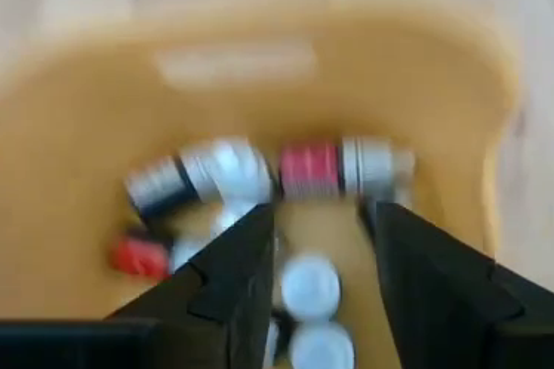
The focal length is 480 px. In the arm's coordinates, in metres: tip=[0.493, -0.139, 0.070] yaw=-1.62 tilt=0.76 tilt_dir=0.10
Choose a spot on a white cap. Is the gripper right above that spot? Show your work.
White cap: pixel (322, 346)
Going straight down, the gripper lands at: (342, 268)
Error right in the picture: about -0.006 m
Error up in the picture: about -0.026 m
Picture right, in the arm's axes = (cos(yaw), sin(yaw)) = (cos(-1.62), sin(-1.62)) = (-0.049, -0.999)
Picture up, in the arm's axes = (-sin(yaw), cos(yaw)) = (0.999, -0.049)
Move = error right * picture right + error up * picture up = -0.006 * (-0.049, -0.999) + (-0.026) * (0.999, -0.049) = (-0.026, 0.007) m
Target = tip + move = (0.493, -0.139) + (-0.026, 0.007) = (0.467, -0.132) m
Distance to move = sqrt((-0.026)^2 + 0.007^2) = 0.027 m
Lined up (within 0.02 m)? 0.027 >= 0.02, so no
